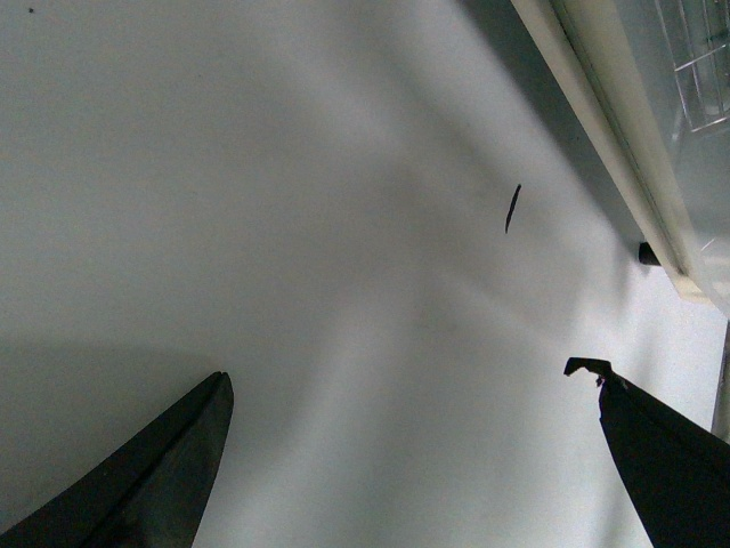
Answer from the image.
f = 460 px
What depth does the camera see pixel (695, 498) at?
The depth is 0.074m.
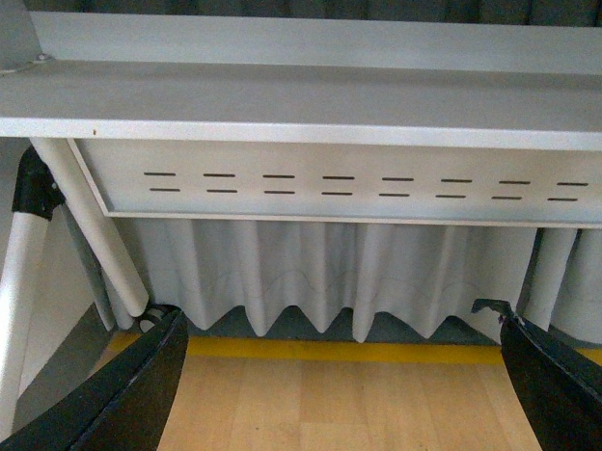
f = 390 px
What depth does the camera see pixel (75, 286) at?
The depth is 0.706m.
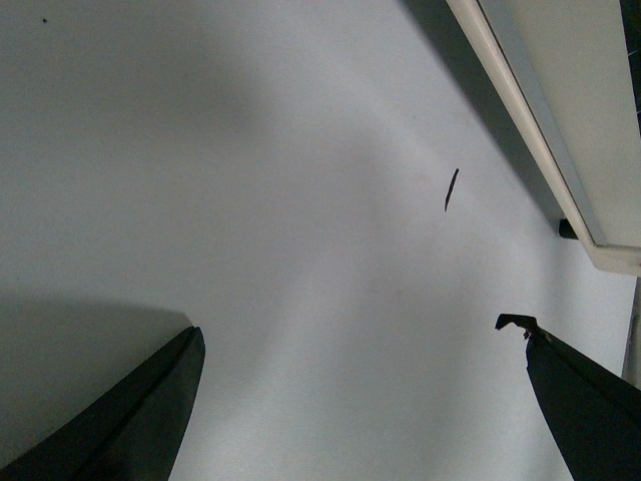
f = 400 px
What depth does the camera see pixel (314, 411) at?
The depth is 0.134m.
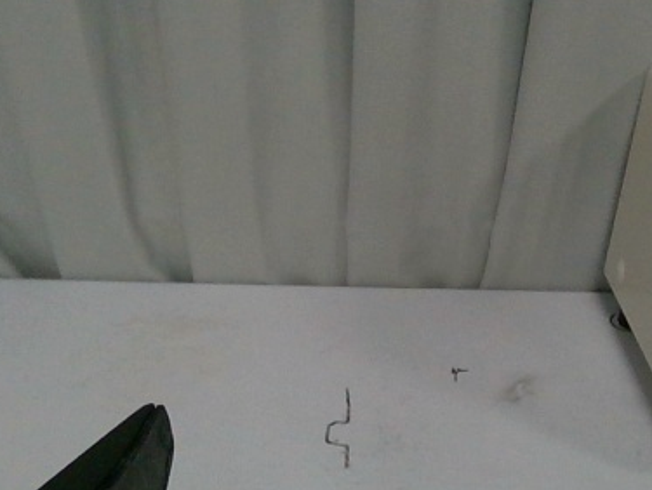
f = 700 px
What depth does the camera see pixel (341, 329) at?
The depth is 0.549m.
